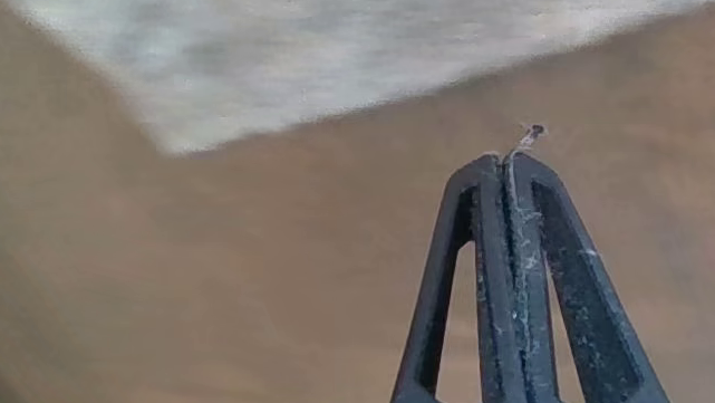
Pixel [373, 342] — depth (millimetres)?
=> 365 millimetres
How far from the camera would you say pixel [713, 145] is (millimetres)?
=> 213 millimetres
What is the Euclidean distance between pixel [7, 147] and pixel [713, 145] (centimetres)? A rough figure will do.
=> 41 centimetres
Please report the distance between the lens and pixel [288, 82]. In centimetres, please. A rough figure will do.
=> 31 centimetres
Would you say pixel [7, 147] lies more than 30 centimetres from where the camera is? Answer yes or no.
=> yes
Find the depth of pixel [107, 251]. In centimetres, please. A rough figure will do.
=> 47 centimetres
